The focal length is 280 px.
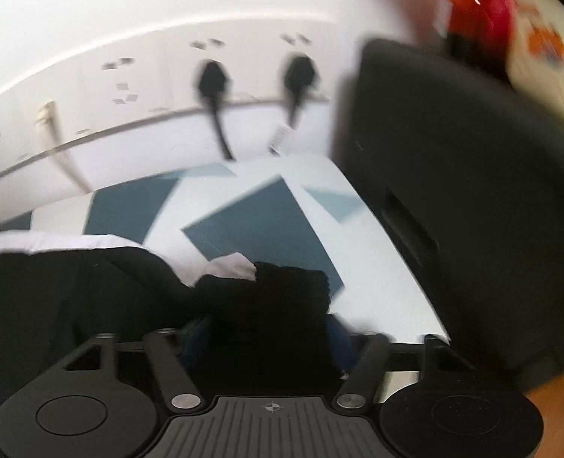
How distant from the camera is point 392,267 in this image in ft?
0.663

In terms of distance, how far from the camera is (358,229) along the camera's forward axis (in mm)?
232

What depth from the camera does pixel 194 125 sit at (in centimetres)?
28.3

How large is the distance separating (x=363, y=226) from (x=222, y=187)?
138 millimetres

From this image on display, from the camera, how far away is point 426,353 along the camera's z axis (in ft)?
0.239

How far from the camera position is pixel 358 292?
185 millimetres

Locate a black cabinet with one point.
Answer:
(451, 197)

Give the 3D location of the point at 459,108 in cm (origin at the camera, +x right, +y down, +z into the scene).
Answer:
(12.2, -8.5, 15.5)

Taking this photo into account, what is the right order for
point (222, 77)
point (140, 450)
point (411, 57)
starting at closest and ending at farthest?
1. point (140, 450)
2. point (411, 57)
3. point (222, 77)

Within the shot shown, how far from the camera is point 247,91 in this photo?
0.272m

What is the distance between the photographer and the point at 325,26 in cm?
23.8

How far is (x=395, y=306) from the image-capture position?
176 millimetres

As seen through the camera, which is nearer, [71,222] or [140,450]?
[140,450]

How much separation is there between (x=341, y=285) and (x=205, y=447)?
0.524ft

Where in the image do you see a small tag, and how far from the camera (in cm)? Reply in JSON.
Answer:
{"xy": [281, 137], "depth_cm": 31.3}

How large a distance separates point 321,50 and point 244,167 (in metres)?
0.155

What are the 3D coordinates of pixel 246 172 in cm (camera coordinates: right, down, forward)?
(-3.7, -6.0, 29.2)

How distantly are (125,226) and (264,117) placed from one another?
18.3 cm

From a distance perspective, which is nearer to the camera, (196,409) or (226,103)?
(196,409)
